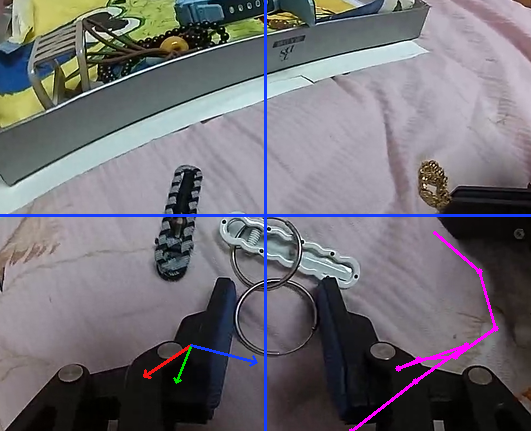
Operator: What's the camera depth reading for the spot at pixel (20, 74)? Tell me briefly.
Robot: About 19.0 centimetres from the camera.
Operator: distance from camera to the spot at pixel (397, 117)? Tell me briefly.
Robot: It's 17.9 centimetres away.
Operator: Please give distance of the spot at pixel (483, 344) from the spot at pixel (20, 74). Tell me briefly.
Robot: 33.5 centimetres
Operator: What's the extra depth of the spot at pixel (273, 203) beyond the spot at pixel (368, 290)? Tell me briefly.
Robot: That's about 2.1 centimetres.
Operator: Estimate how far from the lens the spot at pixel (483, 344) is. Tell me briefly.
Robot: Around 10.6 centimetres.
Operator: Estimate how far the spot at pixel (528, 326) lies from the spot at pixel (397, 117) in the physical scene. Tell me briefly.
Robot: About 13.6 centimetres.
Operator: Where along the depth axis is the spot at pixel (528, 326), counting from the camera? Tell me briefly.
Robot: 10.8 centimetres or so.
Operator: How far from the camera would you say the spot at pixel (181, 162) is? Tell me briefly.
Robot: 15.4 centimetres, roughly.
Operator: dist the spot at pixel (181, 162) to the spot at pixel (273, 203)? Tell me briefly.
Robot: Looks like 4.9 centimetres.
